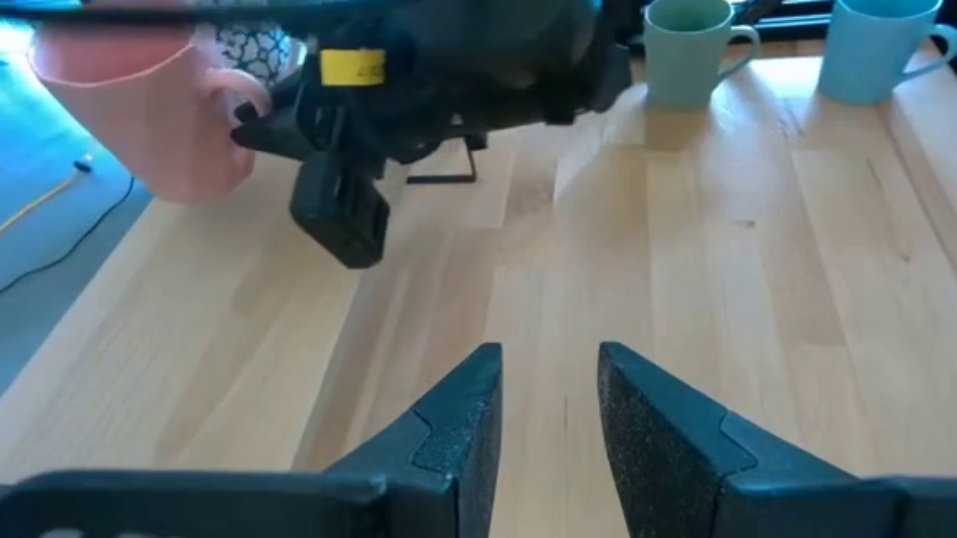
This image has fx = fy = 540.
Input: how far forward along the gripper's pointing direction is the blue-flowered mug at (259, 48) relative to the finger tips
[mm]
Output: The blue-flowered mug at (259, 48) is 327 mm ahead.
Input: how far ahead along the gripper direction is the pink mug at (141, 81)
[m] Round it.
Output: Approx. 0.19 m.
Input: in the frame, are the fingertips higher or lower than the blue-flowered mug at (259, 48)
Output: In the frame, the fingertips appear lower than the blue-flowered mug at (259, 48).
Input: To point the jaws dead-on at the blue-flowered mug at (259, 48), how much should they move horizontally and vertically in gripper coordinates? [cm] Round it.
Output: It's 19 cm left and 7 cm up.
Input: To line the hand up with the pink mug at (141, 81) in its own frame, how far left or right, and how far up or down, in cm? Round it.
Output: Move the gripper 19 cm left and 5 cm up.
